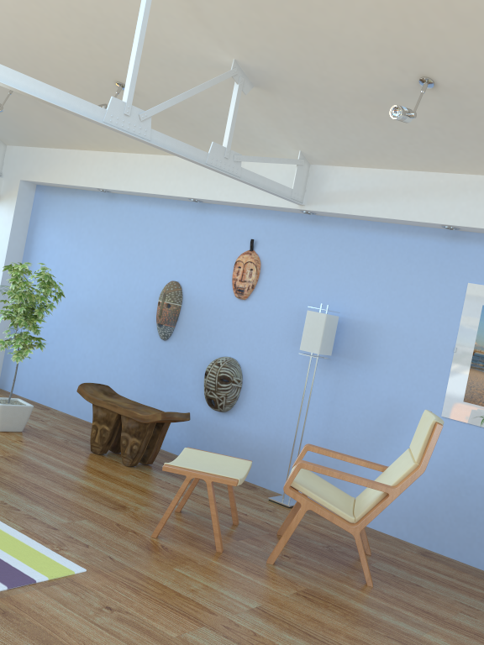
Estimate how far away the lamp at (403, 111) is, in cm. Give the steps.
Endpoints: (392, 119), (432, 79)
Actual size ≈ 32.0 cm
Size in pixels = √((432 − 392)² + (119 − 79)²) = 57 px
Focal length ≈ 750 px
Distance from the camera = focal length × actual size ÷ size in pixels = 750 × 32.0 ÷ 57 = 421.1 cm
